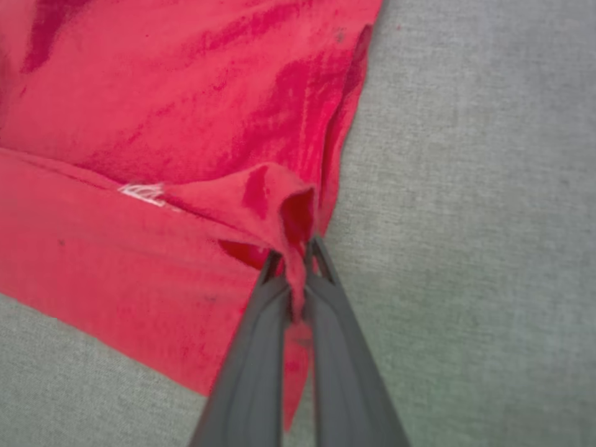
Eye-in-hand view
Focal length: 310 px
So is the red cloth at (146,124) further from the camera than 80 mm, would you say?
Yep.
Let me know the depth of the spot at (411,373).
Maybe 11.7 cm.
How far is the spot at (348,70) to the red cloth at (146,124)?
Somewhere around 11.1 cm.
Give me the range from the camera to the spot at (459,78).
It's roughly 14.2 cm from the lens.
